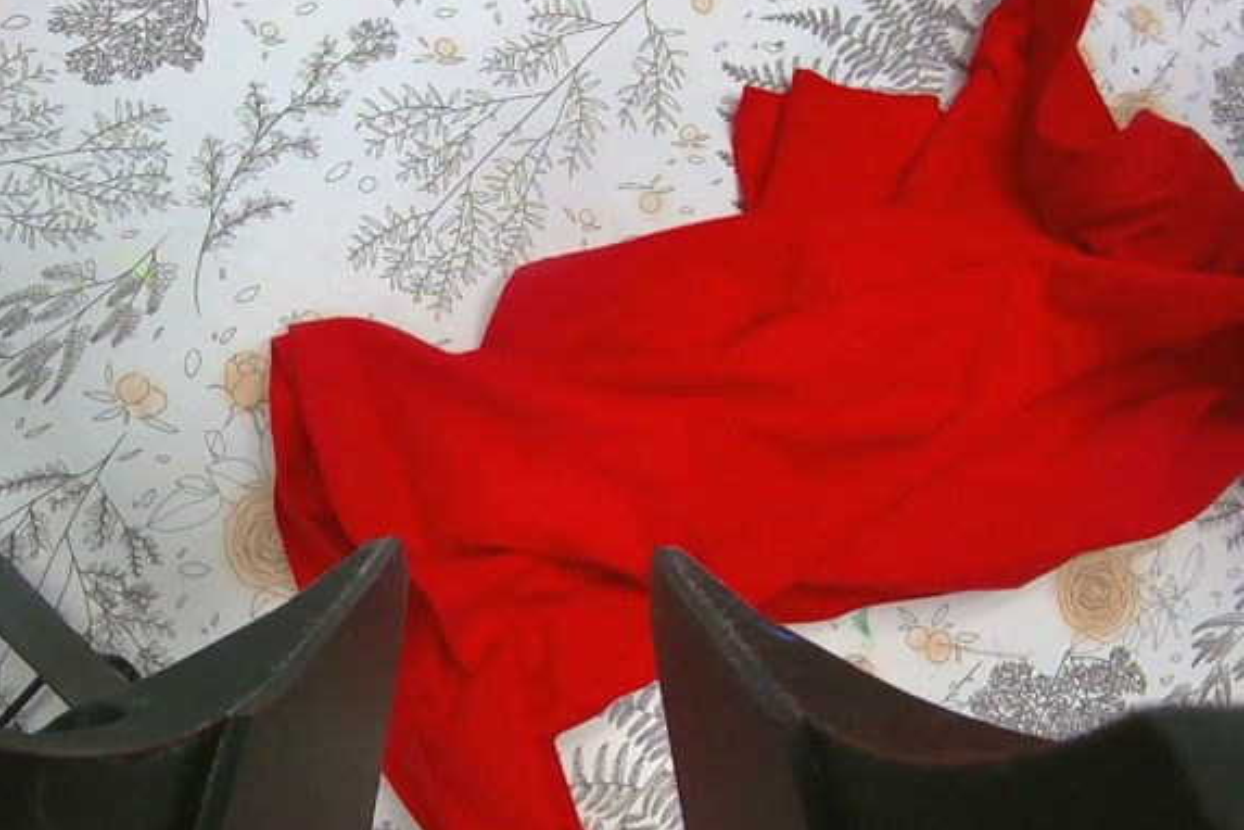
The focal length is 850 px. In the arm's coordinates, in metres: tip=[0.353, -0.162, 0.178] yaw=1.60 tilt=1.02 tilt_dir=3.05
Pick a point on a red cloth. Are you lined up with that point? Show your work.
Red cloth: at (947, 370)
Spot straight below the gripper: (455, 567)
Offset right in the picture ~ 0.172 m
Offset up in the picture ~ 0.069 m
Picture right, in the arm's axes = (cos(yaw), sin(yaw)) = (cos(1.60), sin(1.60)) = (-0.029, 1.000)
Picture up, in the arm's axes = (-sin(yaw), cos(yaw)) = (-1.000, -0.029)
Move = offset right * picture right + offset up * picture up = 0.172 * (-0.029, 1.000) + 0.069 * (-1.000, -0.029) = (-0.074, 0.170) m
Goal = tip + move = (0.353, -0.162) + (-0.074, 0.170) = (0.279, 0.008) m
Distance to move = sqrt((-0.074)**2 + 0.170**2) = 0.185 m
Lined up (within 0.02 m)? 0.185 >= 0.02, so no
